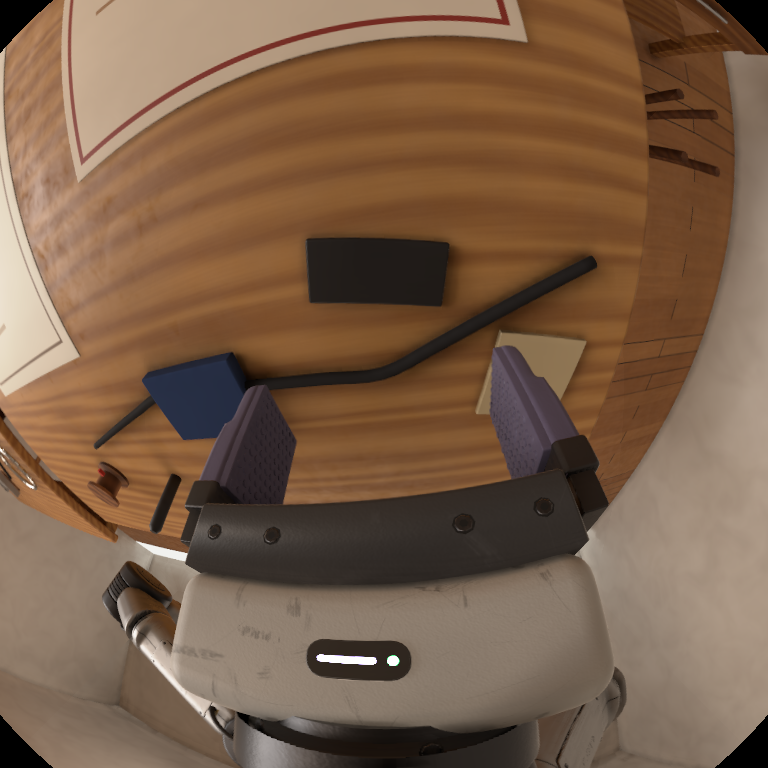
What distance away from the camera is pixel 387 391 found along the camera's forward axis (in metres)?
0.391

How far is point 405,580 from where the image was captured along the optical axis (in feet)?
0.168

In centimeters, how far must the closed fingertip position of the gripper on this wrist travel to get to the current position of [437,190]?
22.2

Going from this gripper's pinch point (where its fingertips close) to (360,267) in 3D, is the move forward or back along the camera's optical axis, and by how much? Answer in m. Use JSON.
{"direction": "forward", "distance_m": 0.151}

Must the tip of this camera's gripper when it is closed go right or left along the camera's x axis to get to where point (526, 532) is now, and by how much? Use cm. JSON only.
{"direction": "right", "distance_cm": 2.9}

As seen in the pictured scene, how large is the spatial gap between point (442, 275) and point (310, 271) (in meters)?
0.131

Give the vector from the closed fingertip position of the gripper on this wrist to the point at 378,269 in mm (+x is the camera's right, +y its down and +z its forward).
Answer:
(-5, -119, 153)

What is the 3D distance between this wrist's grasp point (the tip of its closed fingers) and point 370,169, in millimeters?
224

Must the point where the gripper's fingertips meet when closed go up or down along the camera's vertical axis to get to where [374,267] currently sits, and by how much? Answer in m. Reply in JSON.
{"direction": "up", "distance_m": 0.120}

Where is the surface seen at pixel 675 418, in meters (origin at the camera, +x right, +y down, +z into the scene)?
(2.181, 0.258, 1.535)

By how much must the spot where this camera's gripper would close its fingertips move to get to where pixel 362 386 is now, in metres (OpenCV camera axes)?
(-0.027, -0.004, 0.254)

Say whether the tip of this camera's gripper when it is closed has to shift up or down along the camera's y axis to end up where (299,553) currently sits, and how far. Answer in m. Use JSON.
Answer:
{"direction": "down", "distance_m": 0.030}

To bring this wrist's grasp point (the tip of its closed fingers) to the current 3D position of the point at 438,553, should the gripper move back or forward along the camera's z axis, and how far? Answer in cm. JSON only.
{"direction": "back", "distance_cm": 7.8}

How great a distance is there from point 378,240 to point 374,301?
6.4cm

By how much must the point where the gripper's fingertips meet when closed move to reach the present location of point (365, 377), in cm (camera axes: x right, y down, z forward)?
(-2.1, -1.5, 22.7)

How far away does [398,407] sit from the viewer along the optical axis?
0.409 m

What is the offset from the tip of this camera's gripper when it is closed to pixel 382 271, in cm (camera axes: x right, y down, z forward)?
(-0.1, -11.7, 15.4)

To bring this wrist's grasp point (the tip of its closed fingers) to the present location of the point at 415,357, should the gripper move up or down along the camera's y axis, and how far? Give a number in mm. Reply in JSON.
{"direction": "up", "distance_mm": 37}

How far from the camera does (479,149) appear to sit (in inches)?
8.39

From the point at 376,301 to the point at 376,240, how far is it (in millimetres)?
64
